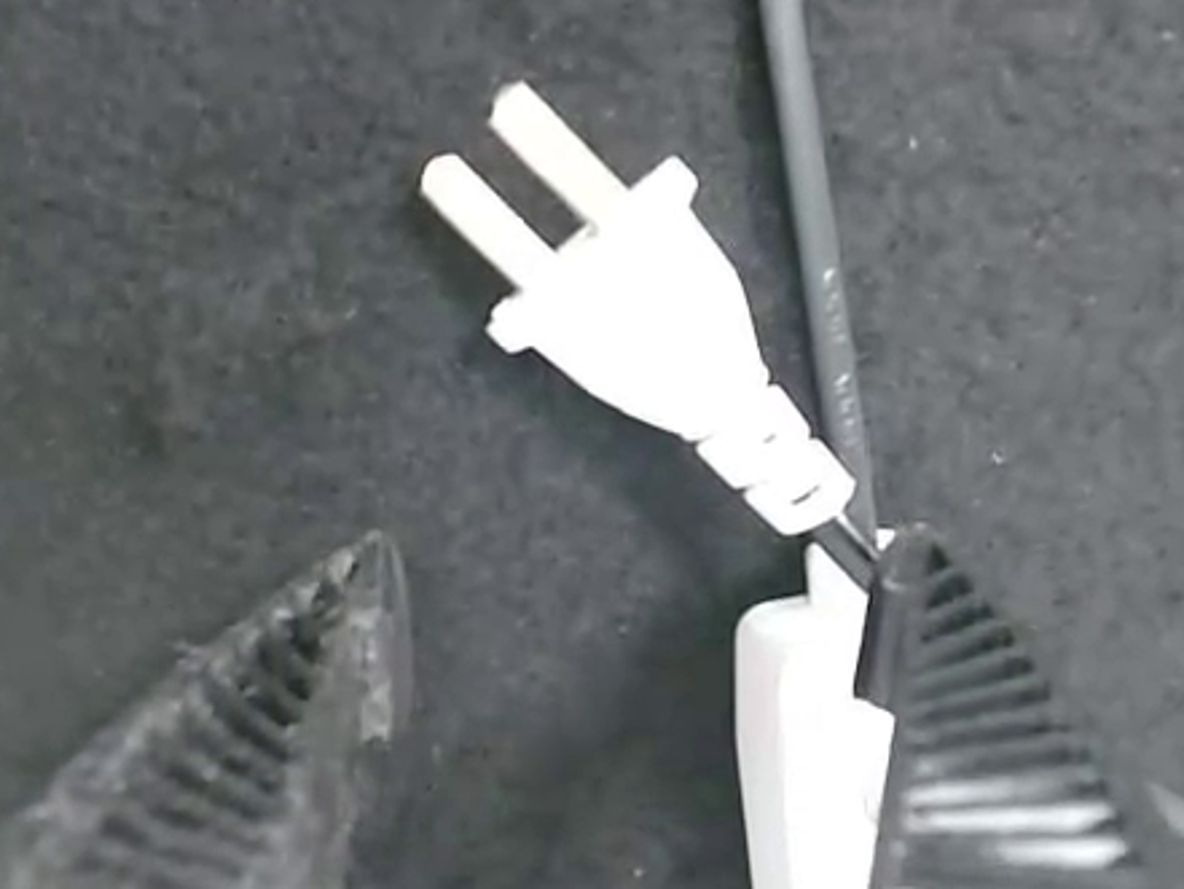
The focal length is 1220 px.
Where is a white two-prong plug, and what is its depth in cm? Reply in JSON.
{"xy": [634, 310], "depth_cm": 12.1}
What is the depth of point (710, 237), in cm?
13.2
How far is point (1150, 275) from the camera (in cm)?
14.4
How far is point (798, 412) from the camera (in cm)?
13.9
